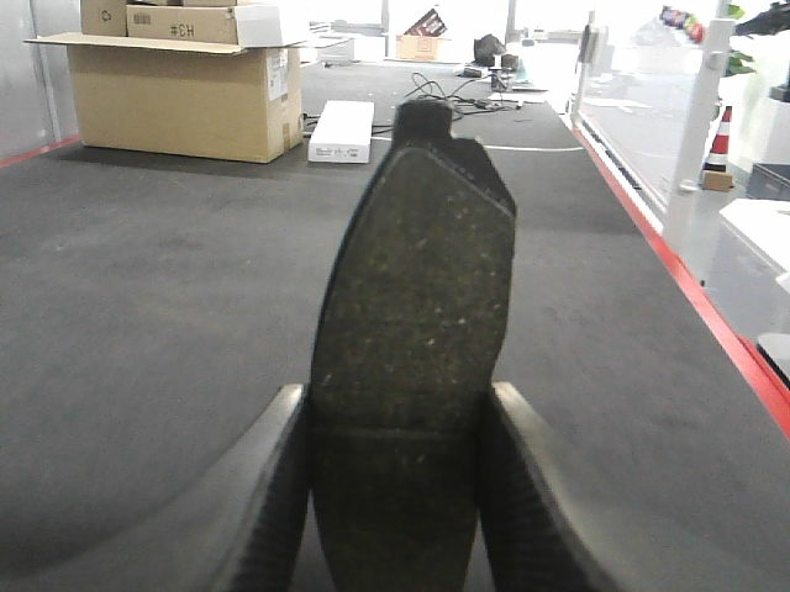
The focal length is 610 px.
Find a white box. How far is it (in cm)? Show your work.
Location: (338, 130)
Edges: (313, 130), (371, 133)
Size in the image = √((371 − 313)² + (133 − 130)²) = 58 px
Real size ≈ 14.4 cm
Depth = focal length × real size ÷ size in the image = 610 × 14.4 ÷ 58 = 151.4 cm
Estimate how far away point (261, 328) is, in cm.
70.9
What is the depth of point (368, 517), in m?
0.117
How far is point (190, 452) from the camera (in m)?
0.522
